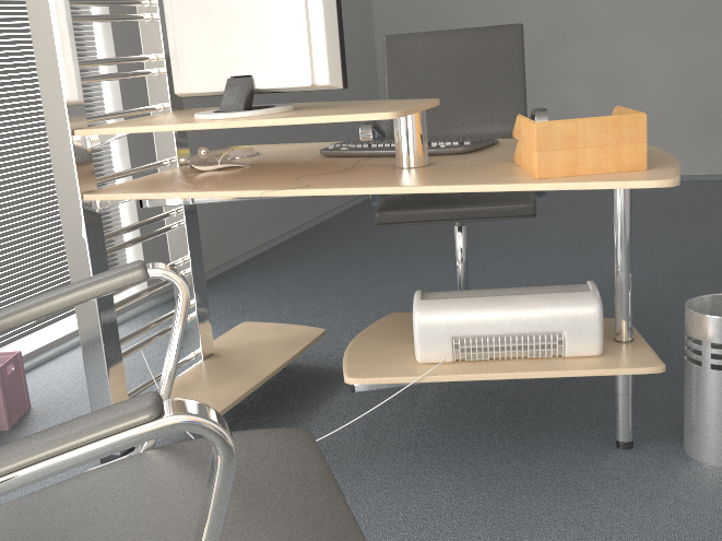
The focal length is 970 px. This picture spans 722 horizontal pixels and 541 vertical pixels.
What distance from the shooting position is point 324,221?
5.86m

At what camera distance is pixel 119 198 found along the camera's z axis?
92.0 inches

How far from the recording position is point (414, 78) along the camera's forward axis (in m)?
3.41

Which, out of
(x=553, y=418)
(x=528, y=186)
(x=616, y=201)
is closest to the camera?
(x=528, y=186)

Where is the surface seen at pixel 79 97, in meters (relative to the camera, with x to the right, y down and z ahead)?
(-0.69, -0.42, 2.38)

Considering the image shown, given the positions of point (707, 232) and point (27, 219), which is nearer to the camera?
point (27, 219)

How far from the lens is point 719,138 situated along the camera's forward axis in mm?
6131

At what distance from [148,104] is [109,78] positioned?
166cm

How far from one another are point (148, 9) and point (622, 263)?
1465 mm

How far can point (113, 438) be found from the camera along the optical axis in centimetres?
72

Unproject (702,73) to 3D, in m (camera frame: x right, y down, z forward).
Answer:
(2.10, -1.21, 6.08)

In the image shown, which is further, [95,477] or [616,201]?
[616,201]

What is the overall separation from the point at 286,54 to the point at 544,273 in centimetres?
223

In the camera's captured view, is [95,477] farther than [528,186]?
No

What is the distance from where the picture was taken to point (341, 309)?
389 centimetres

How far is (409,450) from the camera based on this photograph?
2512 mm

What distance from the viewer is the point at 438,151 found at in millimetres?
2528

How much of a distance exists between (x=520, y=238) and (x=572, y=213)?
2.21ft

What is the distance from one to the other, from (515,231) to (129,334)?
291 centimetres

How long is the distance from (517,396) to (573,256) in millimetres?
1778

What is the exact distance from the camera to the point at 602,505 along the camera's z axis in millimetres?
2151

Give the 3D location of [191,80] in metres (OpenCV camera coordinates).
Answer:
(-0.43, -0.48, 2.44)

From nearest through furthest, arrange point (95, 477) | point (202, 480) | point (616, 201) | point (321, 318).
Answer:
point (202, 480) → point (95, 477) → point (616, 201) → point (321, 318)
